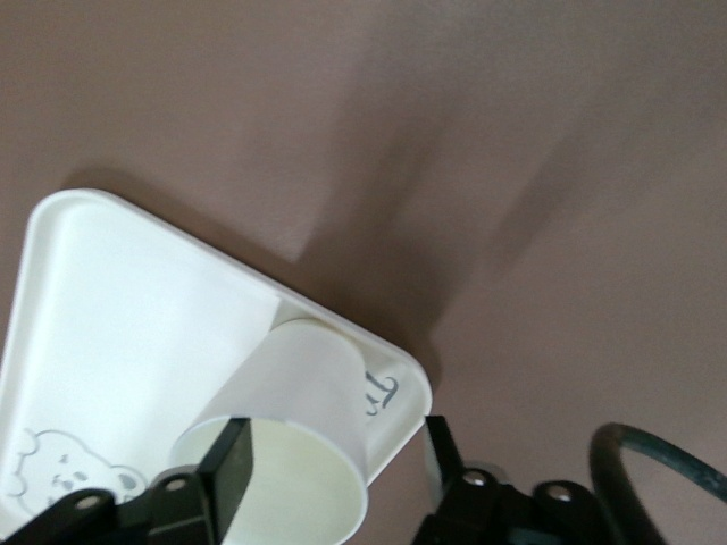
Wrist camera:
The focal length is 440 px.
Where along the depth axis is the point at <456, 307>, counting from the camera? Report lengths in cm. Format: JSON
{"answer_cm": 22.0}
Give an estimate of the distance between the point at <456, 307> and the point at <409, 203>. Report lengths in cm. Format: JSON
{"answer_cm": 5.8}
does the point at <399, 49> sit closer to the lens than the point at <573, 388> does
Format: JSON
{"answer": true}
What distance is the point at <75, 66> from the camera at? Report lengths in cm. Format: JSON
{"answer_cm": 19.0}
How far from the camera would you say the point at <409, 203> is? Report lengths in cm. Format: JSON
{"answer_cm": 20.0}
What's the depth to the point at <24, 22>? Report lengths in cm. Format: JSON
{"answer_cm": 18.4}
